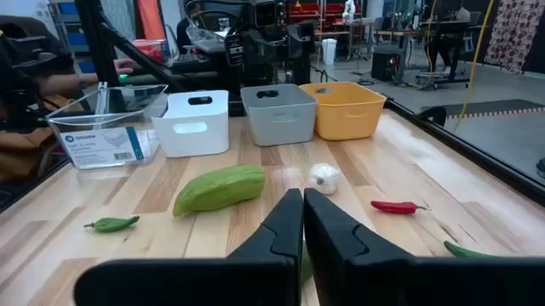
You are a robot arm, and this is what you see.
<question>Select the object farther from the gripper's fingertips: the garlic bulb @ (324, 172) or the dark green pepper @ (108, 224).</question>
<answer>The dark green pepper</answer>
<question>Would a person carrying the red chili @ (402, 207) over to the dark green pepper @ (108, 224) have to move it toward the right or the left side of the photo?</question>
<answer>Left</answer>
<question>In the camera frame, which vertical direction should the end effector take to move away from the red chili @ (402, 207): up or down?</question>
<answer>Up</answer>
